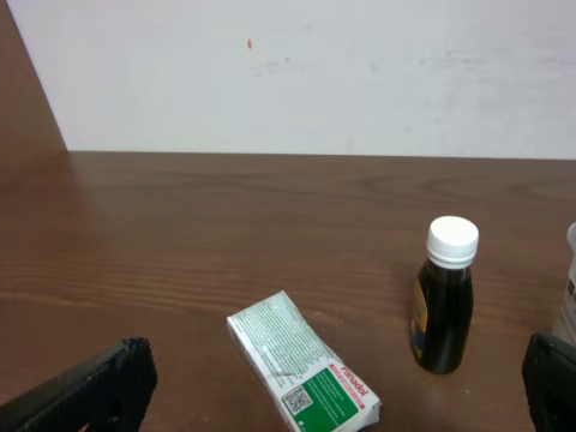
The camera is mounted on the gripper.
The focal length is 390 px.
As seen in the frame, should the green-and-white carton at pixel (324, 400) be carried up or down to reach the small dark bottle?
Options: up | down
up
The small dark bottle is where the green-and-white carton at pixel (324, 400) has to end up. Which way does it move, left or right?
Options: right | left
right
If the gripper moves 5 cm straight forward, do its fingertips overshoot the position level with the green-and-white carton at pixel (324, 400)?
Options: Yes | No
No
Does a forward move of 6 cm take the gripper's fingertips past the small dark bottle?
Options: Yes | No
No
